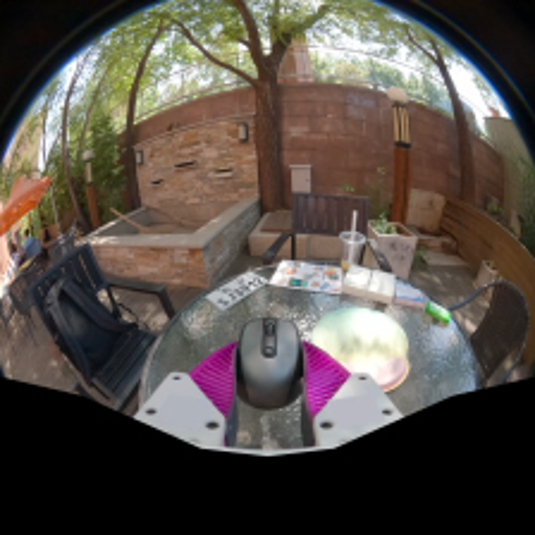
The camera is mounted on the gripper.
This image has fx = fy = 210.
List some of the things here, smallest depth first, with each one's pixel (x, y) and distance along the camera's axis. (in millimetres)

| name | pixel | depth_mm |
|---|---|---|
| iridescent round plate | [364, 340] | 396 |
| green plastic object | [433, 309] | 422 |
| white box | [359, 280] | 553 |
| clear plastic cup | [352, 244] | 600 |
| white sticker sheet | [292, 275] | 643 |
| black patio chair | [314, 213] | 1253 |
| white planter pot | [400, 247] | 1559 |

